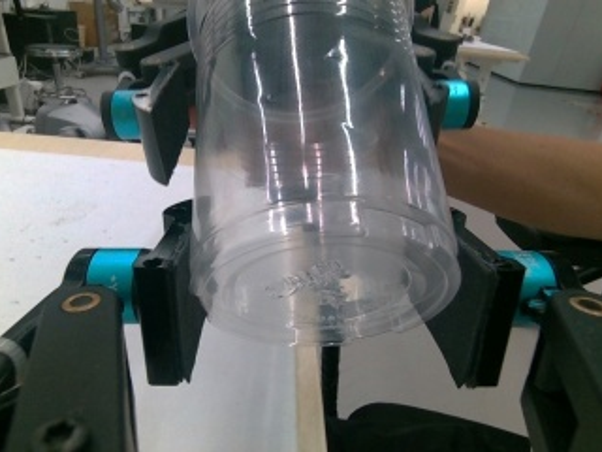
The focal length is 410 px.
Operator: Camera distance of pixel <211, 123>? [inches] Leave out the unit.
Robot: 3.5
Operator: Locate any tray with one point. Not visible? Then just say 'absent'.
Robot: absent
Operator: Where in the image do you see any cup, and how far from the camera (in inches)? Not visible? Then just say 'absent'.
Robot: <316, 189>, 2.9 inches
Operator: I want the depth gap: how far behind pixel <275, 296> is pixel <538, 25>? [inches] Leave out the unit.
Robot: 170.2
